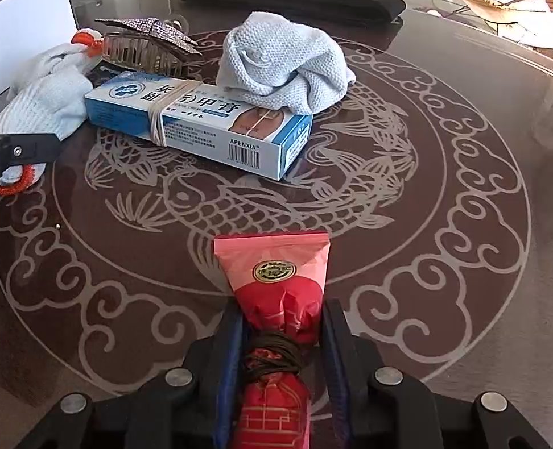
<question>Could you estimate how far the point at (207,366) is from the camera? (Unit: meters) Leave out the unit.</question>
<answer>0.082</answer>
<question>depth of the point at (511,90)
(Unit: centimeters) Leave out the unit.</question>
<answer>25.7</answer>
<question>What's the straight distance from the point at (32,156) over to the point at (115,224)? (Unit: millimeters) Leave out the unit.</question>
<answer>72</answer>
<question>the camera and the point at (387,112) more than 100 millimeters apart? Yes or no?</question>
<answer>yes</answer>
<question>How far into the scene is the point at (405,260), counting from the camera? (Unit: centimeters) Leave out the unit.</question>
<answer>14.7</answer>
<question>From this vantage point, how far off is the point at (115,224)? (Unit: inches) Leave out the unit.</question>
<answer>6.4</answer>
